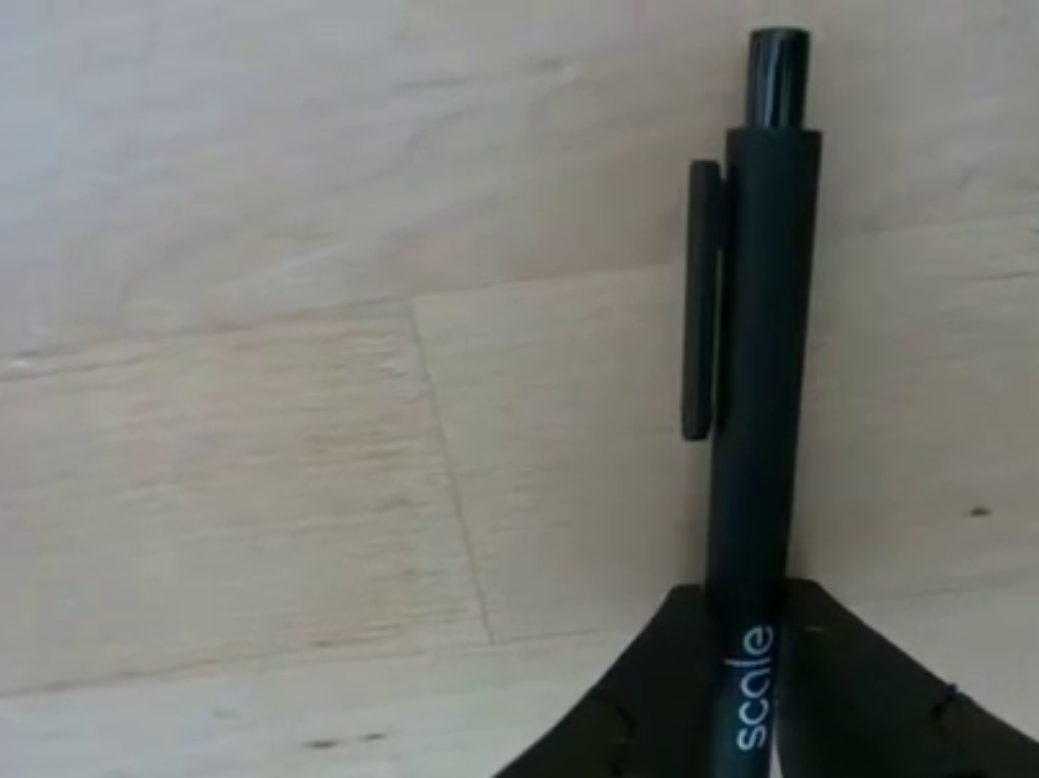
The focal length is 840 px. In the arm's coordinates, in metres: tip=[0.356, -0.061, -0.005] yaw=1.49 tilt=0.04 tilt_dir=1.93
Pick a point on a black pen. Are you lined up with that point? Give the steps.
Black pen: at (753, 389)
Where the gripper would land: (717, 608)
Error right in the picture ≈ 0.002 m
Error up in the picture ≈ 0.032 m
Picture right, in the arm's axes = (cos(yaw), sin(yaw)) = (cos(1.49), sin(1.49)) = (0.081, 0.997)
Picture up, in the arm's axes = (-sin(yaw), cos(yaw)) = (-0.997, 0.081)
Move = error right × picture right + error up × picture up = 0.002 × (0.081, 0.997) + 0.032 × (-0.997, 0.081) = (-0.032, 0.005) m
Goal = tip + move = (0.356, -0.061) + (-0.032, 0.005) = (0.324, -0.056) m
Length of the move = √((-0.032)² + 0.005²) = 0.032 m
Lined up (within 0.02 m)? 0.032 ≥ 0.02, so no
